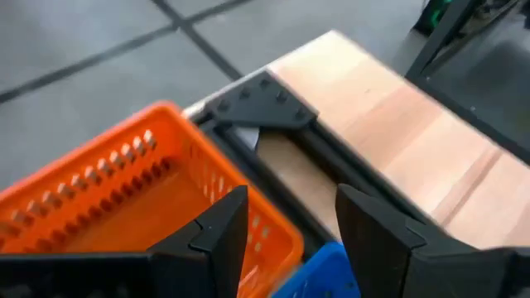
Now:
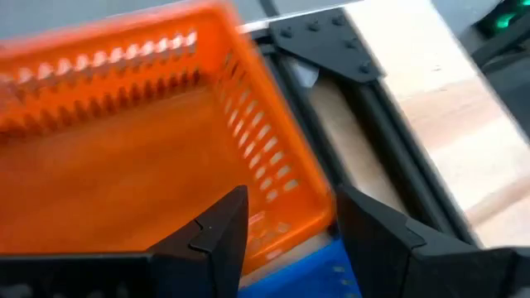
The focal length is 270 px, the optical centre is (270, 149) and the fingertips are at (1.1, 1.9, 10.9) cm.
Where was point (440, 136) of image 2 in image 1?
[388, 149]
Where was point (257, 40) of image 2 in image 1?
[198, 121]
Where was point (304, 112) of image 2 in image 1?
[255, 168]
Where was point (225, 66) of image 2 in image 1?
[185, 149]
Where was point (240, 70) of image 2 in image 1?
[195, 149]
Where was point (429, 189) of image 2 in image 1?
[393, 205]
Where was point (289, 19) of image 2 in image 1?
[222, 94]
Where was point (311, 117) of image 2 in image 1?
[263, 170]
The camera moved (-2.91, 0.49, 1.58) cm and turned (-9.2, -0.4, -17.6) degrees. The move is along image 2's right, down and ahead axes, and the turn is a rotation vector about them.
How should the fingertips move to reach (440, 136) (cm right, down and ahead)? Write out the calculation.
In image 1: (388, 149)
Lens distortion: small
Corrected for the turn = (388, 149) rotated by (9.2, 0.4, 17.6) degrees = (392, 142)
Parallax in x = 392 − 440 = -48 px
Pixels from centre = 392 − 270 = 122 px
Depth = (focal length × move right − pixels from centre × move ahead) ÷ parallax = (270 × (-2.91) − 122 × 1.58) ÷ (-48) = (-785.7 − 192.76) ÷ (-48) = -978.46 ÷ (-48) = 20.4 cm
Right of the camera ≈ 13.0 cm
Down from the camera ≈ -1.0 cm
Offset = (right, down, depth) − fingertips = (13.0, -1.0, 20.4) − (1.1, 1.9, 10.9) = (11.9, -2.9, 9.5) cm
If I closed now, would that point be between the fingertips? no
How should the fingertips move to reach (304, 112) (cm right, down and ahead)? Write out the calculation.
In image 1: (255, 168)
Lens distortion: small
Corrected for the turn = (255, 168) rotated by (9.2, 0.4, 17.6) degrees = (258, 120)
Parallax in x = 258 − 304 = -46 px
Pixels from centre = 258 − 270 = -12 px
Depth = (focal length × move right − pixels from centre × move ahead) ÷ parallax = (270 × (-2.91) − (-12) × 1.58) ÷ (-46) = (-785.7 − (-18.96)) ÷ (-46) = -766.74 ÷ (-46) = 16.7 cm
Right of the camera = (x − centre x) × depth ÷ focal length = (304 − 270) × 16.7 ÷ 270 = 2.1 cm
Down from the camera = (y − centre y) × depth ÷ focal length = (112 − 149) × 16.7 ÷ 270 = -2.3 cm
Offset = (right, down, depth) − fingertips = (2.1, -2.3, 16.7) − (1.1, 1.9, 10.9) = (1.0, -4.2, 5.8) cm
If I closed now, would that point be between the fingertips? no
